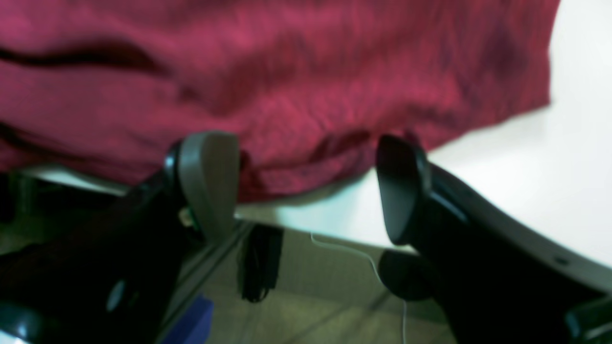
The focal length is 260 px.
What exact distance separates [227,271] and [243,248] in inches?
3.96

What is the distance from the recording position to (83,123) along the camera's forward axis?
119 mm

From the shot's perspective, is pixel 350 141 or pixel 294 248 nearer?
pixel 350 141

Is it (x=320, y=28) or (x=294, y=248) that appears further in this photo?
(x=294, y=248)

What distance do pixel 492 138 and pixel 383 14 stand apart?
78mm

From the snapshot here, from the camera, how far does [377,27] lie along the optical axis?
11.5cm

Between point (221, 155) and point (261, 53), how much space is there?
55 millimetres

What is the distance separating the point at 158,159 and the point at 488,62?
15.1 centimetres

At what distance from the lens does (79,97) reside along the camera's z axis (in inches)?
4.67

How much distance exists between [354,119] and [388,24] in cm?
4.4

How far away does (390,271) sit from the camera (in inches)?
32.45

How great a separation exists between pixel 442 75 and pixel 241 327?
93.4 centimetres

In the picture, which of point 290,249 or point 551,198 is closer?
point 551,198

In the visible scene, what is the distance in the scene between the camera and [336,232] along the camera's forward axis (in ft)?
0.429

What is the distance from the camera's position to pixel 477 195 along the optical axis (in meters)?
0.071

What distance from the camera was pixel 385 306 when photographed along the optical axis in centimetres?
84.1

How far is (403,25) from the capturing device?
0.380 feet

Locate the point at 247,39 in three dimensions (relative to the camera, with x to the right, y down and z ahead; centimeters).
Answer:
(-2.5, -5.7, 11.3)

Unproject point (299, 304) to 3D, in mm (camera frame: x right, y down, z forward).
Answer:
(-23, 418, 831)

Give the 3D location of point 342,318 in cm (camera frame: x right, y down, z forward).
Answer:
(11.5, 47.0, 84.2)

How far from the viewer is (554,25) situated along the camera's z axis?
121 mm
